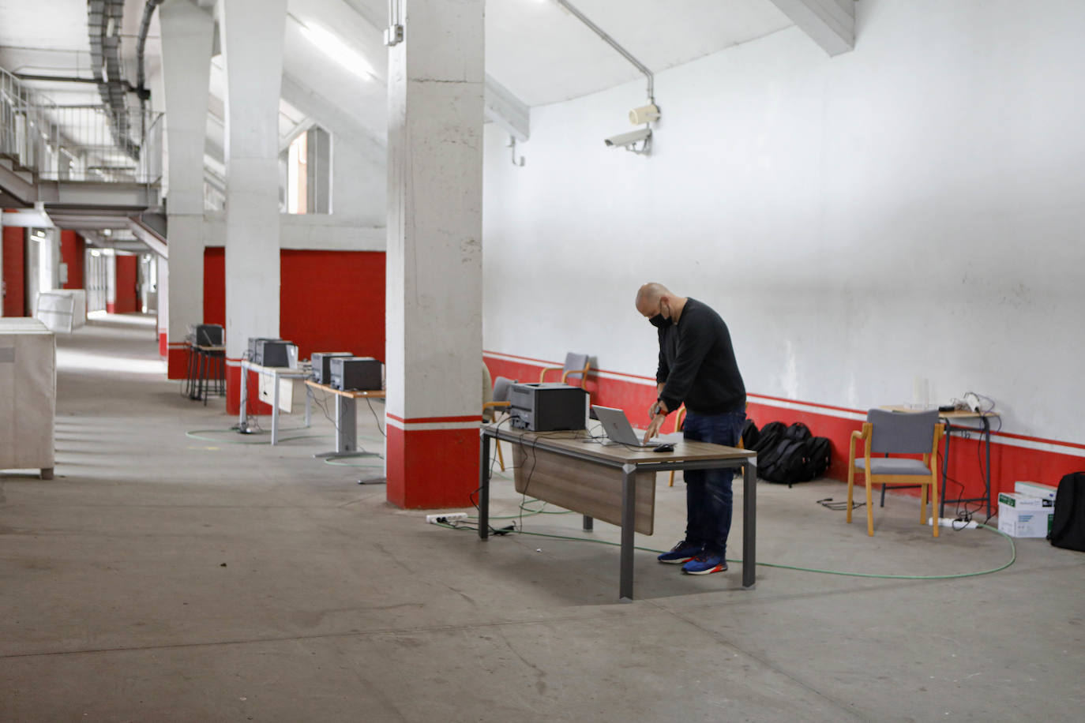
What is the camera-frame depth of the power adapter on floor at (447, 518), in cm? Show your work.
Edges: (425, 520), (467, 517)
True size parallel to the image plane ≈ 29.1 cm
Apparent size = √((467 − 425)² + (520 − 517)²) = 42 px
Focal length ≈ 1000 px
Depth = focal length × true size ÷ apparent size = 1000 × 29.1 ÷ 42 = 692.9 cm
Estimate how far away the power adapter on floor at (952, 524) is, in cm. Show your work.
Edges: (927, 521), (977, 526)
True size parallel to the image plane ≈ 35.9 cm
Apparent size = √((977 − 927)² + (526 − 521)²) = 50 px
Depth = focal length × true size ÷ apparent size = 1000 × 35.9 ÷ 50 = 718.0 cm
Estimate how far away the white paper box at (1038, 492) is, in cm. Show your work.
Edges: (1014, 483), (1056, 497)
True size parallel to the image plane ≈ 29.3 cm
Apparent size = √((1056 − 1014)² + (497 − 483)²) = 44 px
Depth = focal length × true size ÷ apparent size = 1000 × 29.3 ÷ 44 = 665.9 cm
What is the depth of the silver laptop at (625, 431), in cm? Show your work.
Edges: (592, 405), (660, 442)
True size parallel to the image plane ≈ 41.3 cm
Apparent size = √((660 − 592)² + (442 − 405)²) = 77 px
Depth = focal length × true size ÷ apparent size = 1000 × 41.3 ÷ 77 = 536.4 cm
